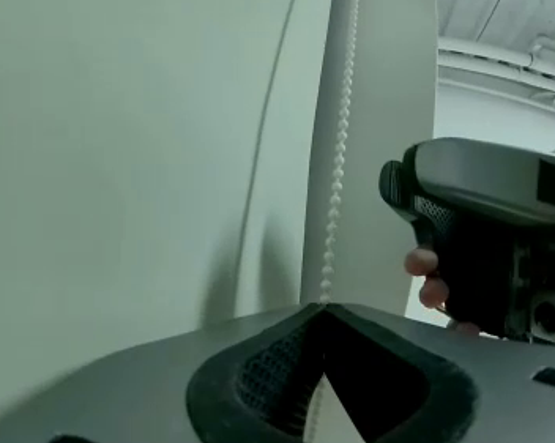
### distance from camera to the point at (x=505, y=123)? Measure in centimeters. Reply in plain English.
The distance from the camera to the point at (x=505, y=123) is 130.6 cm.

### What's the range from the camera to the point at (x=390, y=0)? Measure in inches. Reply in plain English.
Looking through the camera, the point at (x=390, y=0) is about 7.9 in away.

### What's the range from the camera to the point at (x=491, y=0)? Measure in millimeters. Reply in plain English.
Looking through the camera, the point at (x=491, y=0) is about 786 mm away.

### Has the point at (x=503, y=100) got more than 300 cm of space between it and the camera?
No

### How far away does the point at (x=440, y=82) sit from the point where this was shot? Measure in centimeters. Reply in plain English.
From where the picture was taken, the point at (x=440, y=82) is about 144.2 cm away.

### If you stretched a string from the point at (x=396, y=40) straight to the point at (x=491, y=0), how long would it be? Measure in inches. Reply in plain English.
The direct distance between the point at (x=396, y=40) and the point at (x=491, y=0) works out to 74.1 in.

